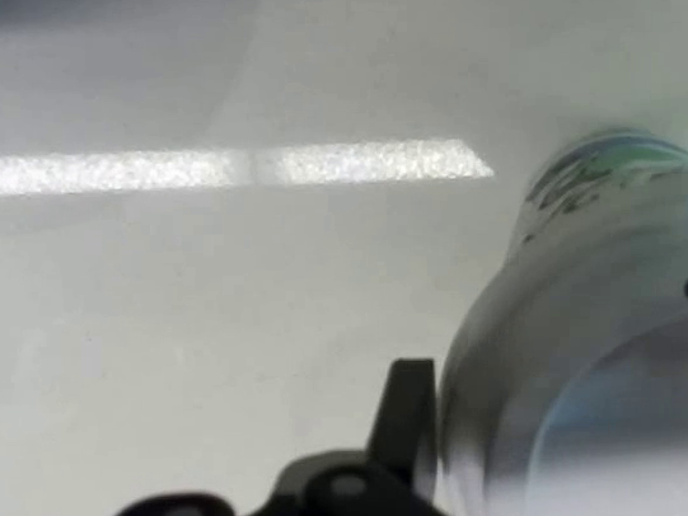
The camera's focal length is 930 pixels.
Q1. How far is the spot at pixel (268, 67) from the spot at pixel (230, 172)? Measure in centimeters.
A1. Around 3.2 centimeters

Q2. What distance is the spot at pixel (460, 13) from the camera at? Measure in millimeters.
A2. Around 246 millimeters

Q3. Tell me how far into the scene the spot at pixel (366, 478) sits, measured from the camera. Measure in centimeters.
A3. Around 11.9 centimeters

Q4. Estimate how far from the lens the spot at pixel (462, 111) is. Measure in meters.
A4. Around 0.255 meters

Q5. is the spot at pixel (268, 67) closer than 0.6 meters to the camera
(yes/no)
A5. Yes

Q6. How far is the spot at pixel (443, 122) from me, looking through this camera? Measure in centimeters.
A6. Around 25.7 centimeters

